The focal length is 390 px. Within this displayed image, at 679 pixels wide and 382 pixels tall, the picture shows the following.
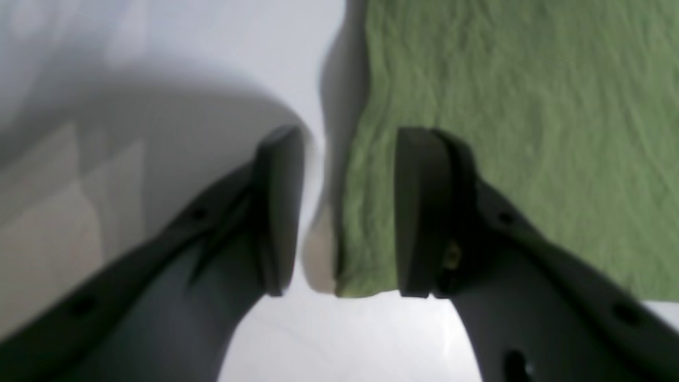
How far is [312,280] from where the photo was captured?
0.120m

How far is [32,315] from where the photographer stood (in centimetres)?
8.8

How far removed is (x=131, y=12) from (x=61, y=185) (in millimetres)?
46

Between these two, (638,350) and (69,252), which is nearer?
(638,350)

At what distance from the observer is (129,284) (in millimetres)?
62

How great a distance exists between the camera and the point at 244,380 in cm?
10.8

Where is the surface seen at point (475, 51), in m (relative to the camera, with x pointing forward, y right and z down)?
(0.167, 0.059, -0.060)

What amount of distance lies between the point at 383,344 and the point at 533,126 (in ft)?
0.405

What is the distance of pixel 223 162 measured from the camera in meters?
0.110

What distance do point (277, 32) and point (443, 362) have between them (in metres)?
0.127

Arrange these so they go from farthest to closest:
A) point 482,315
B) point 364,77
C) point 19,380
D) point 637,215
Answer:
point 637,215 → point 364,77 → point 482,315 → point 19,380

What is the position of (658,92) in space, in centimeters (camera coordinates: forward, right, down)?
(24.1, 20.5, -6.3)

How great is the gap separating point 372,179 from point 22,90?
9.4 centimetres

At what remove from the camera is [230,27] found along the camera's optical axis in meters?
0.113

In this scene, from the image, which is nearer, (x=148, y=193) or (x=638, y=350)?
(x=638, y=350)

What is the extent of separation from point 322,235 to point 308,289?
0.017 m

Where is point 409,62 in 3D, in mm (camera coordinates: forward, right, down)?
(145, 26, -48)

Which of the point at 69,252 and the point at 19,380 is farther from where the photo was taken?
the point at 69,252

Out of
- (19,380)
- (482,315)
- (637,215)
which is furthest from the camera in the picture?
(637,215)

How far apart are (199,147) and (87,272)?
0.039 metres

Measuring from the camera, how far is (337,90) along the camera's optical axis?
12.9 centimetres

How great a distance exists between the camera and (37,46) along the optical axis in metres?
0.091

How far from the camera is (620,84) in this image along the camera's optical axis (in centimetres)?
22.3
